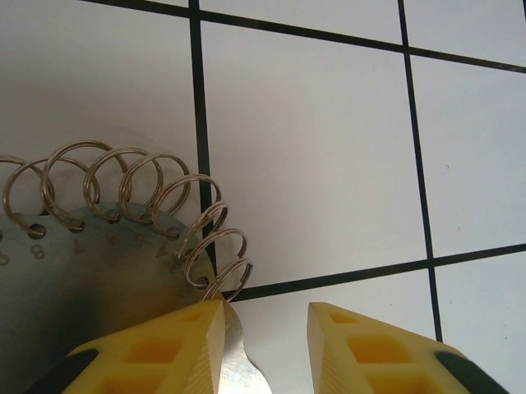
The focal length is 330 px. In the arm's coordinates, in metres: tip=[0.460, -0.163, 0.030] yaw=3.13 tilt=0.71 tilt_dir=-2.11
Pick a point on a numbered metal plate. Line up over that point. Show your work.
Numbered metal plate: pixel (74, 289)
Spot straight below the gripper: (243, 305)
Error right in the image ~ -0.051 m
Error up in the image ~ 0.008 m
Image right, in the arm's axes = (cos(yaw), sin(yaw)) = (cos(3.13), sin(3.13)) = (-1.000, 0.012)
Image up, in the arm's axes = (-sin(yaw), cos(yaw)) = (-0.012, -1.000)
Move = error right * image right + error up * image up = -0.051 * (-1.000, 0.012) + 0.008 * (-0.012, -1.000) = (0.051, -0.009) m
Goal = tip + move = (0.460, -0.163) + (0.051, -0.009) = (0.511, -0.172) m
Length of the move = sqrt(0.051**2 + (-0.009)**2) = 0.052 m
Lined up before moving (within 0.02 m)? 0.052 >= 0.02, so no
